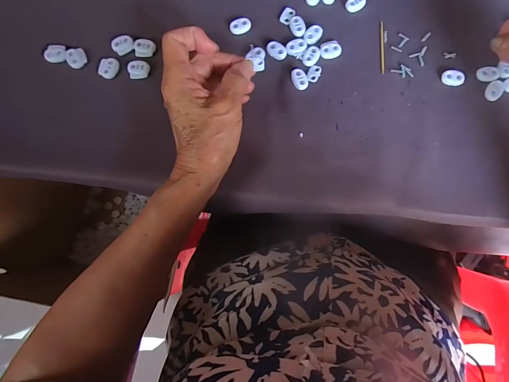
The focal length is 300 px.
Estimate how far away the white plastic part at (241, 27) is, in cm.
32.1
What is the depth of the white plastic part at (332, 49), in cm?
31.5
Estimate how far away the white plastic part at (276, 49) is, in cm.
31.4
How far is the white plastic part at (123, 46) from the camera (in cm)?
31.7
